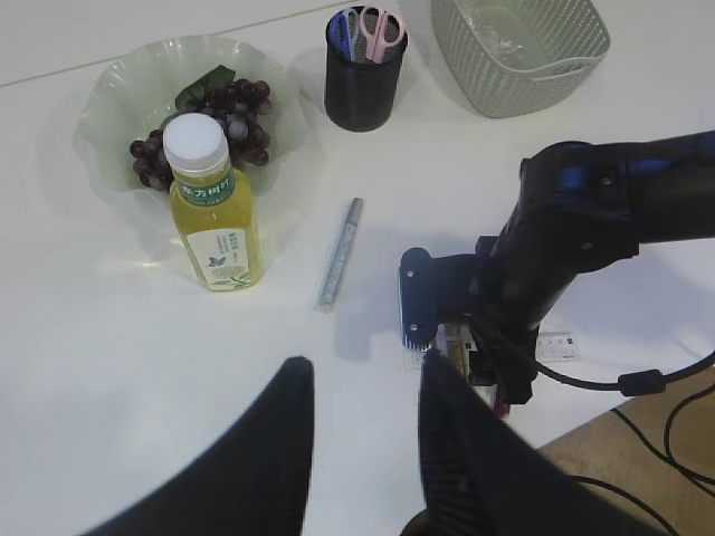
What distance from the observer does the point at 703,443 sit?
123.6cm

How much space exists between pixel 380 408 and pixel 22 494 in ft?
0.974

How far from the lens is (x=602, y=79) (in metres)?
0.699

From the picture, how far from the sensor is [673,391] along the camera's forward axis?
1281 mm

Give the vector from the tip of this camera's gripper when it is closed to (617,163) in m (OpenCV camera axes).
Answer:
(0.137, -0.078, 0.177)

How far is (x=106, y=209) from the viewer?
21.85 inches

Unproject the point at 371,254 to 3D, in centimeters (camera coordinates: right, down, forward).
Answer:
(1.3, 0.4, 56.1)

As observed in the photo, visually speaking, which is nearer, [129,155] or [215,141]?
[215,141]

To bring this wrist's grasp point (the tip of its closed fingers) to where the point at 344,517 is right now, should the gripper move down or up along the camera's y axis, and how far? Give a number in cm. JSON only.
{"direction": "down", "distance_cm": 18.9}

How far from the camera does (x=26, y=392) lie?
47.4 centimetres

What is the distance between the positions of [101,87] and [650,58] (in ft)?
2.182

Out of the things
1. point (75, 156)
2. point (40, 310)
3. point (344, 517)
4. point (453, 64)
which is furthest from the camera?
point (453, 64)

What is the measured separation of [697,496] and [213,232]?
49.60 inches

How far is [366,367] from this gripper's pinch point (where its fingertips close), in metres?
0.397

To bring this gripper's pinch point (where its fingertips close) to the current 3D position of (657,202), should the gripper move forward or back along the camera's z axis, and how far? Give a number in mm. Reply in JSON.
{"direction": "forward", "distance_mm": 166}

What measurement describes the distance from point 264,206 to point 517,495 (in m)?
0.524

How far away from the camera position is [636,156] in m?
0.297

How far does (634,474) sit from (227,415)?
1.059 metres

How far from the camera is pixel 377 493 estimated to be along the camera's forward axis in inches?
18.33

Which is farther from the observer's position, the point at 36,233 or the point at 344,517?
the point at 36,233

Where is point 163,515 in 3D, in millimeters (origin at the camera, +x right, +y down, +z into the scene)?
(-23, 31, 65)

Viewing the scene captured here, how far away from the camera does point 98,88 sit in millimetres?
546

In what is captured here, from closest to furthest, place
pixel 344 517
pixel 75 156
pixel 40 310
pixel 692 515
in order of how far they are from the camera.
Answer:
pixel 344 517 → pixel 40 310 → pixel 75 156 → pixel 692 515

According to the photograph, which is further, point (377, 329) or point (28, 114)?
point (28, 114)

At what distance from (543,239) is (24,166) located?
1.705 feet

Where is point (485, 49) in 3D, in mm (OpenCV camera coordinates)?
(132, -208, 573)

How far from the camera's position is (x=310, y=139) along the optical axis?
2.026 feet
